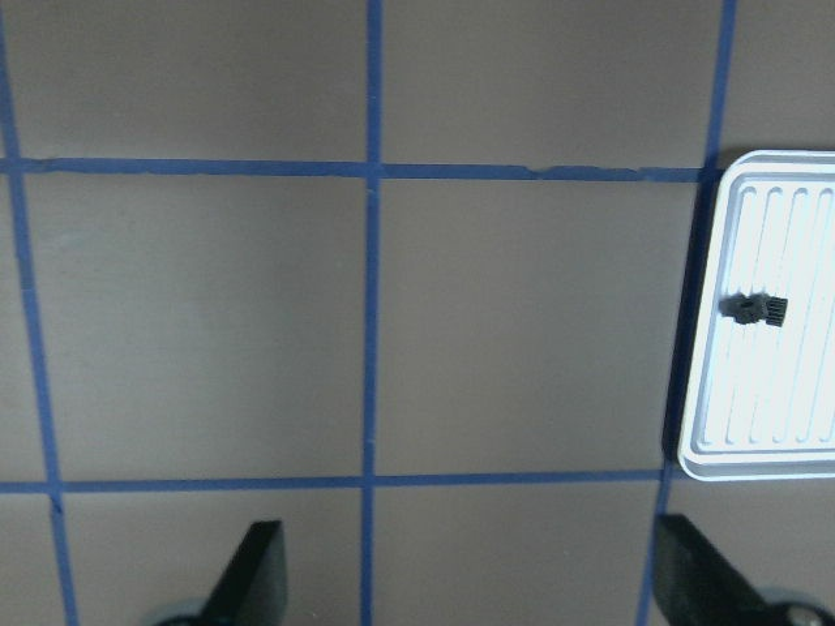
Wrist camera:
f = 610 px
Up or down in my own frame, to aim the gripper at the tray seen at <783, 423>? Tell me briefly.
Shift down.
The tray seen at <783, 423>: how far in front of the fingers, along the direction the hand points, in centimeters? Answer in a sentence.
Along where the gripper points, the separation between its tips and the tray seen at <783, 423> is 32.4 cm.
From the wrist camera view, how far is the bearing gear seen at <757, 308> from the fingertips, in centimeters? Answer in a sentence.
From the end effector fingertips to the bearing gear seen at <757, 308> it is 37.8 cm.
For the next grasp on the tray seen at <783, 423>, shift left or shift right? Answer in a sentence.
Relative to the end effector, the tray seen at <783, 423> falls on the right.
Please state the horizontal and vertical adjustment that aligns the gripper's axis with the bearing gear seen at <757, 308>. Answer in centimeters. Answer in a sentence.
It's 23.6 cm right and 2.9 cm up in the gripper's frame.
